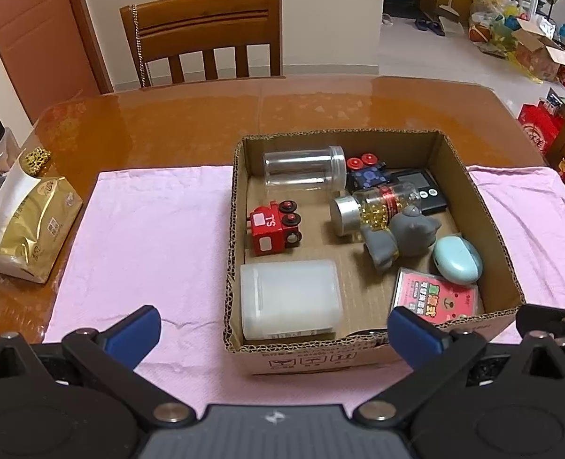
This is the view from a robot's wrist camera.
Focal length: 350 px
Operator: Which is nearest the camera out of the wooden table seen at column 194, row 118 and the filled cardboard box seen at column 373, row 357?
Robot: The filled cardboard box is closer.
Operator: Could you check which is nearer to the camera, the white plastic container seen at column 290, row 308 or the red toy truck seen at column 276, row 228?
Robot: The white plastic container is in front.
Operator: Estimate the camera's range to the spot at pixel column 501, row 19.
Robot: Looks like 237.5 centimeters.
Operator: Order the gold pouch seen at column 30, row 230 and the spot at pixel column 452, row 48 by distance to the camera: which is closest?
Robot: Looks like the gold pouch seen at column 30, row 230.
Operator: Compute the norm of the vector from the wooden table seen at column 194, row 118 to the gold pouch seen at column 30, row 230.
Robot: Roughly 31.4 centimeters.
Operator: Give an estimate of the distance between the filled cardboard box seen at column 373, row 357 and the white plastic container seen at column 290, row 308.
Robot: That's roughly 8.2 centimeters.
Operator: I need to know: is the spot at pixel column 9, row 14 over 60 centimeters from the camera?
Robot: Yes.
